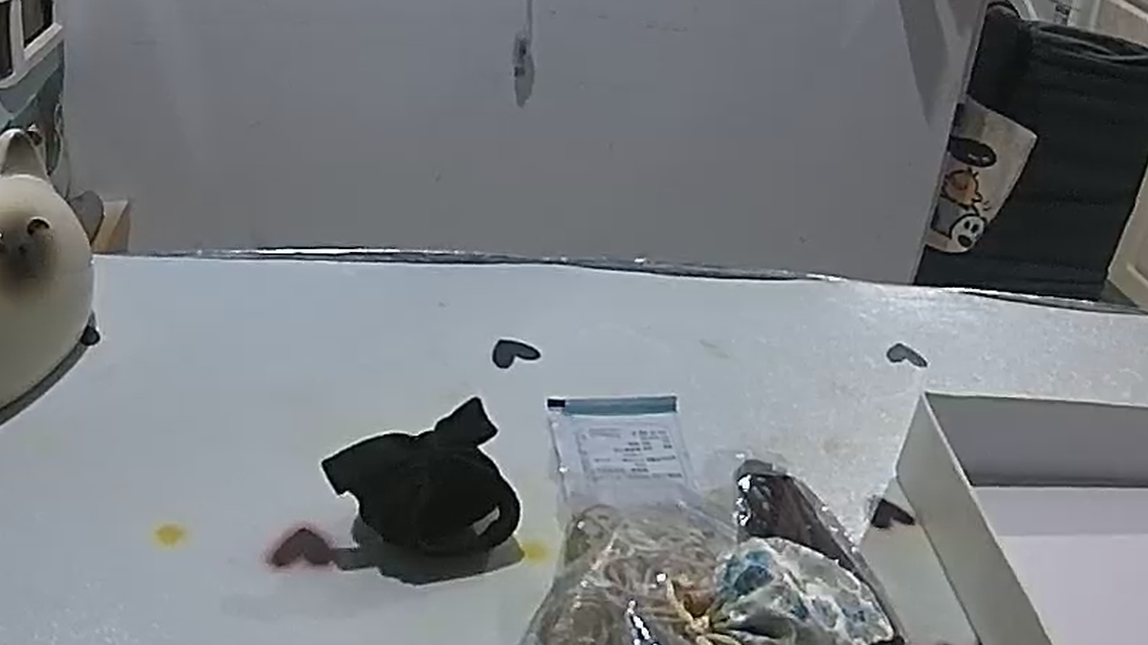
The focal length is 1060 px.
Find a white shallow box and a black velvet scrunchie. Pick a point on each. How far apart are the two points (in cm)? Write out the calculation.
White shallow box: at (1091, 436), depth ≈ 51.9 cm
Black velvet scrunchie: at (433, 486), depth ≈ 44.9 cm
Difference in the image plane ≈ 37.0 cm
Depth difference = 51.9 - 44.9 = 7.0 cm
Distance = sqrt(difference in the image plane^2 + depth difference^2) = sqrt(37.0^2 + 7.0^2) = 37.7 cm
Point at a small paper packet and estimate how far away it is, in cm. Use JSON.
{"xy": [625, 443], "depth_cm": 52.5}
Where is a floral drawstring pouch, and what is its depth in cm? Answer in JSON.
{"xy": [787, 605], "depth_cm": 35.4}
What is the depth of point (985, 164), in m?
1.323
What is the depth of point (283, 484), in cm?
49.5
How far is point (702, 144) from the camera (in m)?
1.261
